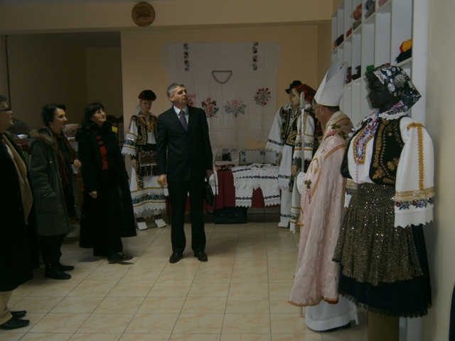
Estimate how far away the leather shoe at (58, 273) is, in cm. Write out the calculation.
Opposite edges: (44, 271), (70, 275)
Physical size parallel to the image plane ≈ 24.6 cm
Size in pixels = √((70 − 44)² + (275 − 271)²) = 26 px
Focal length ≈ 470 px
Depth = focal length × physical size ÷ size in pixels = 470 × 24.6 ÷ 26 = 444.7 cm
